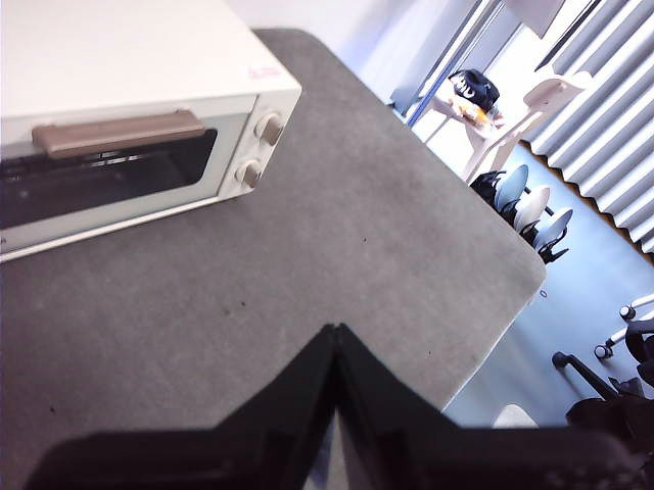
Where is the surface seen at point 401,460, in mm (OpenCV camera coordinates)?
(8, 26, 56)

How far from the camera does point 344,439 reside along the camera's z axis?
11.5 cm

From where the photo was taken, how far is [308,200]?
72.1cm

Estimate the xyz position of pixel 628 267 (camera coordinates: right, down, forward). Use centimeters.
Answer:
(180.0, 13.6, 285.5)

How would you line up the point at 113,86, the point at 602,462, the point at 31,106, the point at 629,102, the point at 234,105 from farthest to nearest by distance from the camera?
the point at 629,102 > the point at 234,105 > the point at 113,86 > the point at 31,106 > the point at 602,462

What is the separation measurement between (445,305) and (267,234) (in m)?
0.295

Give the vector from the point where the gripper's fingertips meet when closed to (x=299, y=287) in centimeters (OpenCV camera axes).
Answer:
(-4.7, 2.5, 48.4)

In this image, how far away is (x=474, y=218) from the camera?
35.77 inches

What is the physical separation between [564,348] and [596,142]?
1569 mm

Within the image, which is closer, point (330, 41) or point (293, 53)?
point (293, 53)

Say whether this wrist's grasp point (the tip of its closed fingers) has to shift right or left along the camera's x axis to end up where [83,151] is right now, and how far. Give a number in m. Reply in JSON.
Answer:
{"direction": "left", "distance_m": 0.192}

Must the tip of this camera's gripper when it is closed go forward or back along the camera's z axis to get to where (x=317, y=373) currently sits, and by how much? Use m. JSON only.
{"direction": "back", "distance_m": 0.024}

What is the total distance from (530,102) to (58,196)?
174.4 cm

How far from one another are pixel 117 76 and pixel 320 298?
347 millimetres

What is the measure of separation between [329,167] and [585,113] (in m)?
2.774

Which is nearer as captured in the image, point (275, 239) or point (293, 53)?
point (275, 239)

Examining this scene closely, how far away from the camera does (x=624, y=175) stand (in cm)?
293.1

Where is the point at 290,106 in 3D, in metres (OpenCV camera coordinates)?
(-0.051, -0.160, 0.533)

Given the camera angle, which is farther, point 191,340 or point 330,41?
point 330,41

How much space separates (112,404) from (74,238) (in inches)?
6.84

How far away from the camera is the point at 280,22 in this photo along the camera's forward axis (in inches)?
40.81

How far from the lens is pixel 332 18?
3.786 ft

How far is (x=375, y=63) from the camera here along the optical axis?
1.482m

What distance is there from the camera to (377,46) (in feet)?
4.598

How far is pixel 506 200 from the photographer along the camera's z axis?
1.744 meters

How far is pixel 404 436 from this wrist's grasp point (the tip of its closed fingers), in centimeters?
6.8

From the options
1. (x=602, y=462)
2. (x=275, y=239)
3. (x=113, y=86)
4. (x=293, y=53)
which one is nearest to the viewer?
(x=602, y=462)
